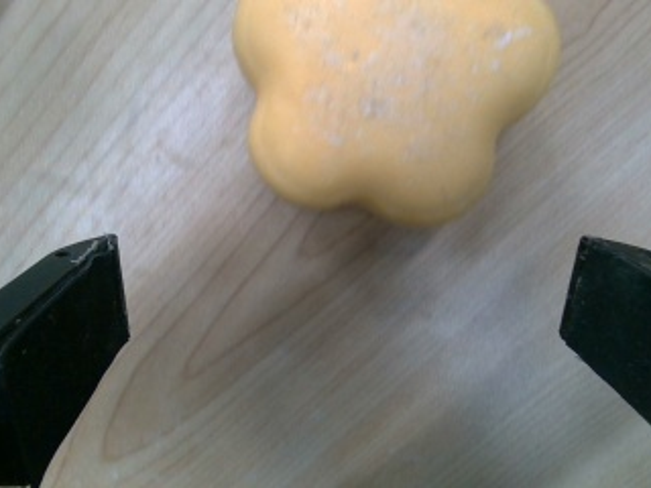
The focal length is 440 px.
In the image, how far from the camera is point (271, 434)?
0.132 meters

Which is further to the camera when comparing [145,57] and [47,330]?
[145,57]

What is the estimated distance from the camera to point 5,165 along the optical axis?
4.59 inches

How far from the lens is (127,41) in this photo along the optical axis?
11.1cm

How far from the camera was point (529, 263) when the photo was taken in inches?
4.87

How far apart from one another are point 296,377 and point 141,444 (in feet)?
0.175

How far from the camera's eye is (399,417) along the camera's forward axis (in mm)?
131

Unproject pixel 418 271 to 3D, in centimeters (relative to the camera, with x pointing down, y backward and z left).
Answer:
(0.8, -12.3, -2.5)

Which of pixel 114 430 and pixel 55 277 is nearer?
pixel 55 277

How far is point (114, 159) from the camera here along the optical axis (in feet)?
0.382

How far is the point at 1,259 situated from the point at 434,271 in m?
0.124

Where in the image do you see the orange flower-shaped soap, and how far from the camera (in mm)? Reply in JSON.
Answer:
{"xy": [395, 100], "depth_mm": 85}

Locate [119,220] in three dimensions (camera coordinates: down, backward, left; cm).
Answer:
(-0.7, -11.9, 5.8)

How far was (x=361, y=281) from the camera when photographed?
124 millimetres

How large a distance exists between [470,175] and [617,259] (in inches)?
1.14

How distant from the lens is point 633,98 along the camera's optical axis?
0.383ft

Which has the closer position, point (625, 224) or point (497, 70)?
point (497, 70)

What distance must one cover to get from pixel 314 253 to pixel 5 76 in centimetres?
9.6
